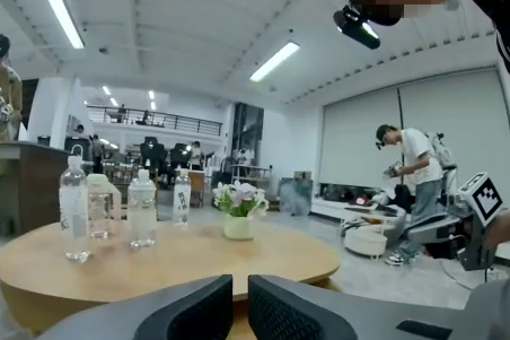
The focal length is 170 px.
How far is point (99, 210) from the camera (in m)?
0.407
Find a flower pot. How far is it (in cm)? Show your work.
Pixel: (238, 228)
Edges: (223, 227), (252, 227)
Span in the image = 252 − 223 = 29 px
Actual span ≈ 9.3 cm
Depth = focal length × actual span / span in the image = 170 × 9.3 / 29 = 54.5 cm
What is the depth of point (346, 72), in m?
2.558
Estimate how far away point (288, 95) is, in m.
3.889
